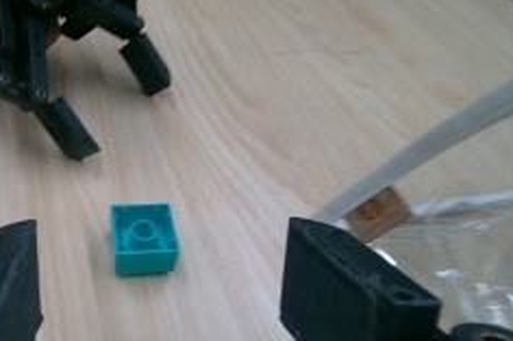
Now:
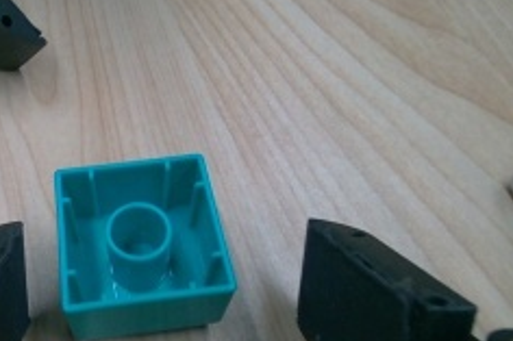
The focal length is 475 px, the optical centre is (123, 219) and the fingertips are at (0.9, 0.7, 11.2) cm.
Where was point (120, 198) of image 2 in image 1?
[135, 218]
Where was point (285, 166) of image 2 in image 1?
[207, 215]
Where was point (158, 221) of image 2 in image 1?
[150, 227]
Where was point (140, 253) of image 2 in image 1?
[143, 237]
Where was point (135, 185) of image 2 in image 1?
[141, 214]
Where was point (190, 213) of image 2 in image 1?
[163, 227]
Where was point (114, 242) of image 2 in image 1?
[134, 233]
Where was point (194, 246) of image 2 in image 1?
[164, 239]
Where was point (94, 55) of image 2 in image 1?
[119, 155]
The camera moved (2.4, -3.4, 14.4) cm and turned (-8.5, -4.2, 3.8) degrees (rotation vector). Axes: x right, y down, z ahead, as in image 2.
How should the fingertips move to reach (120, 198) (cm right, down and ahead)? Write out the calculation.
Match in image 1: (135, 218)
Lens distortion: small
With the camera's turn undone = (135, 218) rotated by (8.5, 4.2, -3.8) degrees = (168, 145)
Parallax in y = 145 - 198 = -53 px
Pixels from centre = 145 - 219 = -74 px
Depth = (focal length * move down - pixels from centre * move ahead) / parallax = (475 * (-3.4) - (-74) * 14.4) / (-53) = (-1615 - (-1065.6)) / (-53) = -549.4 / (-53) = 10.4 cm
Right of the camera = (x - centre x) * depth / focal length = (120 - 123) * 10.4 / 475 = -0.1 cm
Down from the camera = (y - centre y) * depth / focal length = (198 - 219) * 10.4 / 475 = -0.5 cm
From the fingertips = (right, down, depth) - fingertips = (-0.1, -0.5, 10.4) - (0.9, 0.7, 11.2) = (-1.0, -1.2, -0.8) cm
Is that point where the fingertips would close? maybe
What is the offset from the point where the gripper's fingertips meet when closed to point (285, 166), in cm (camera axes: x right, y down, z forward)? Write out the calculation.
Match in image 1: (207, 215)
Lens distortion: small
With the camera's turn undone = (207, 215) rotated by (8.5, 4.2, -3.8) degrees = (242, 136)
Parallax in x = 242 - 285 = -43 px
Pixels from centre = 242 - 123 = 119 px
Depth = (focal length * move right - pixels from centre * move ahead) / parallax = (475 * 2.4 - 119 * 14.4) / (-43) = (1140 - 1713.6) / (-43) = -573.6 / (-43) = 13.3 cm
Right of the camera = (x - centre x) * depth / focal length = (285 - 123) * 13.3 / 475 = 4.5 cm
Down from the camera = (y - centre y) * depth / focal length = (166 - 219) * 13.3 / 475 = -1.5 cm
From the fingertips = (right, down, depth) - fingertips = (4.5, -1.5, 13.3) - (0.9, 0.7, 11.2) = (3.6, -2.2, 2.1) cm
Is that point where the fingertips would close? no
